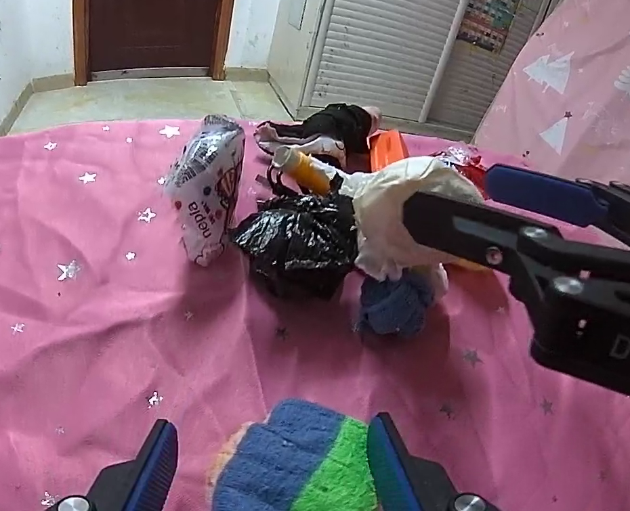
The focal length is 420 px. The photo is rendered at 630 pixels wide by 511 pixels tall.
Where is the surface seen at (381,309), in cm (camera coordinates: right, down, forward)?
(2.9, 2.2, 17.5)

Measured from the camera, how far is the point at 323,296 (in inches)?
7.42

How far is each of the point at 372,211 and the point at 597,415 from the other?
0.586 feet

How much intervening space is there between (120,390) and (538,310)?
0.14 m

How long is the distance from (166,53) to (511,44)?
6.698 ft

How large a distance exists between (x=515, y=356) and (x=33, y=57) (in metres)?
2.65

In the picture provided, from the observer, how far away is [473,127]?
8.167 feet

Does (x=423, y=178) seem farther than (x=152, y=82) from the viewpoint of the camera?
No

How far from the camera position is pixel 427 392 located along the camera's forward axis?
0.17 meters

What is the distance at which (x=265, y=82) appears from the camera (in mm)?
2455

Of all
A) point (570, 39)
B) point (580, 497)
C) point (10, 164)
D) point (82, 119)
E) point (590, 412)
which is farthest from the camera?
point (82, 119)

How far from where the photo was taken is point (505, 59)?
85.30 inches

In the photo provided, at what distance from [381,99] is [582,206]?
217.6cm

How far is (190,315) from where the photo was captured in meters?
0.17

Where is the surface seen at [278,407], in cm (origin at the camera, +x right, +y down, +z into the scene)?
(-1.1, 4.5, 11.8)

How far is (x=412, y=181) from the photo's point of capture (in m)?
0.15

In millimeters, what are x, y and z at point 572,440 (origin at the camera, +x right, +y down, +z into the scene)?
(138, 88, 171)

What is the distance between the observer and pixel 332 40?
1.83 m

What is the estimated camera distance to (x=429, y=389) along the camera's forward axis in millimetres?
173

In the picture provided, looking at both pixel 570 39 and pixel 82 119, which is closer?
pixel 570 39

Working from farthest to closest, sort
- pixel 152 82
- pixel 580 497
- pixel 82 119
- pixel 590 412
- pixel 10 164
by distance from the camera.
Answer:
pixel 152 82
pixel 82 119
pixel 10 164
pixel 590 412
pixel 580 497

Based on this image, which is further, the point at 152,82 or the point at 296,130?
the point at 152,82

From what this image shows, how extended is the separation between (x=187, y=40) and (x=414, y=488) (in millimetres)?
2606
